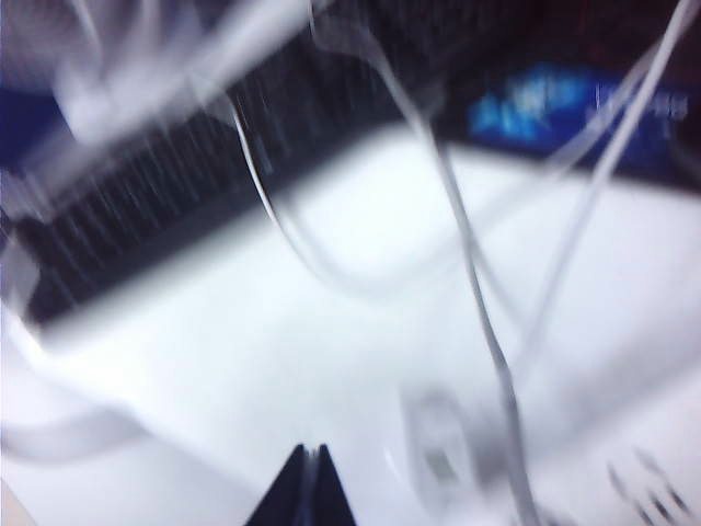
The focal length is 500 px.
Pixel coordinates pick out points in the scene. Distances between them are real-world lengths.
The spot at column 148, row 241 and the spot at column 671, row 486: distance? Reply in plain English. The distance from the spot at column 148, row 241 to the spot at column 671, row 486 is 34.8 cm.
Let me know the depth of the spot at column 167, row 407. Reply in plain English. The spot at column 167, row 407 has a depth from the camera of 32.8 cm.
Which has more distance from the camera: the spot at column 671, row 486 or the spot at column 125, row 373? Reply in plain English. Of the two, the spot at column 125, row 373 and the spot at column 671, row 486, the farther is the spot at column 125, row 373.
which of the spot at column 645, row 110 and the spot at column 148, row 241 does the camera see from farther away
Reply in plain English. Measured from the camera, the farther of the spot at column 645, row 110 and the spot at column 148, row 241 is the spot at column 148, row 241.
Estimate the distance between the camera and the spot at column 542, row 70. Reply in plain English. The camera's distance to the spot at column 542, row 70 comes out to 30.2 cm.
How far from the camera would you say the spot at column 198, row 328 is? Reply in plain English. Along the camera's viewing axis, the spot at column 198, row 328 is 34.8 cm out.
